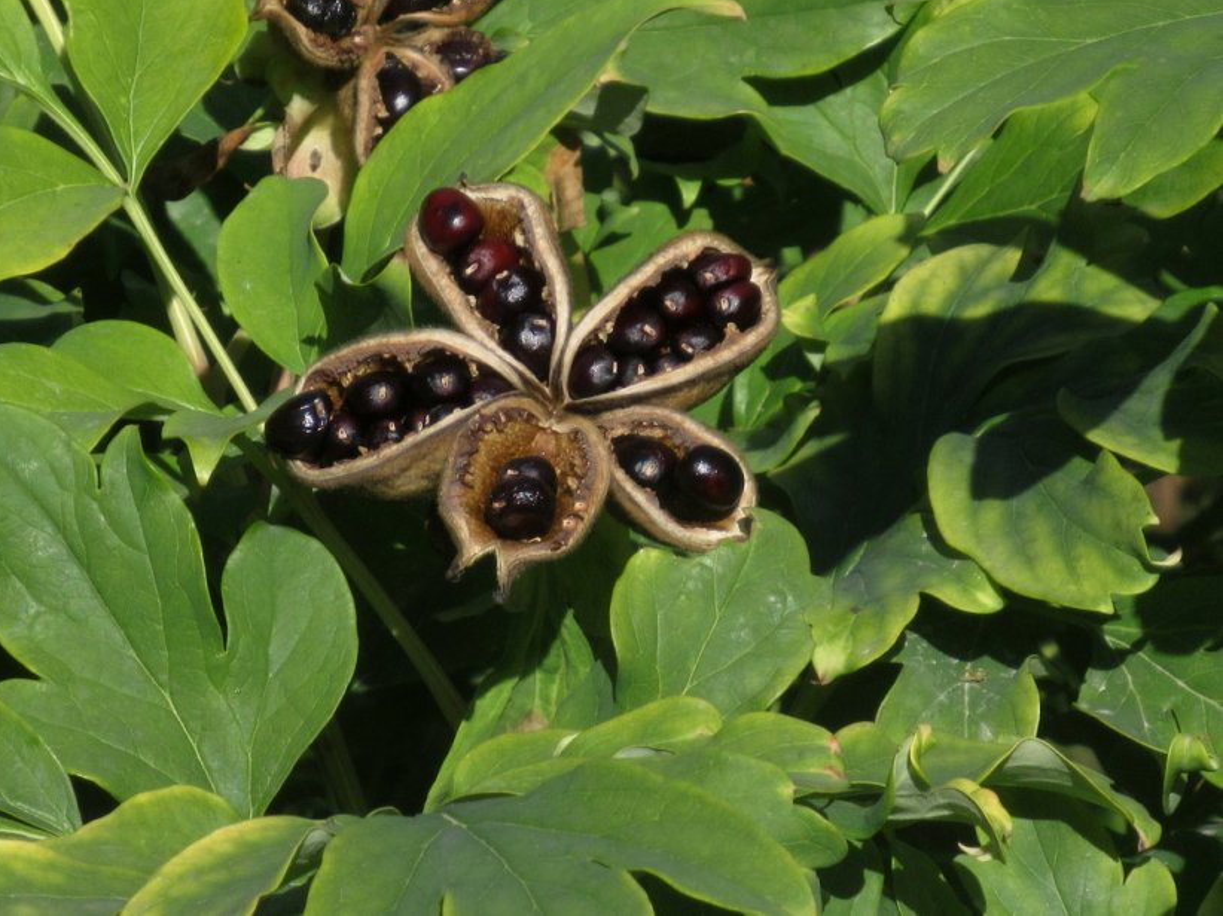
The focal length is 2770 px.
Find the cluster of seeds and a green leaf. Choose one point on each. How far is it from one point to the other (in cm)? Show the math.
Cluster of seeds: at (377, 408), depth ≈ 50.4 cm
Green leaf: at (145, 616), depth ≈ 49.1 cm
Offset across the image ≈ 5.5 cm
Depth offset = 50.4 - 49.1 = 1.3 cm
Straight-line distance = √(offset across the image² + depth offset²) = √(5.5² + 1.3²) = 5.7 cm
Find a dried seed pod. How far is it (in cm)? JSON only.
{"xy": [389, 414], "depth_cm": 50.7}
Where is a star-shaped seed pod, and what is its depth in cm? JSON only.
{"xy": [539, 387], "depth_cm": 51.9}
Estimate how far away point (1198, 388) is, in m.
0.504
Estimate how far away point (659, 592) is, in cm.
50.6
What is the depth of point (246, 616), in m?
0.493
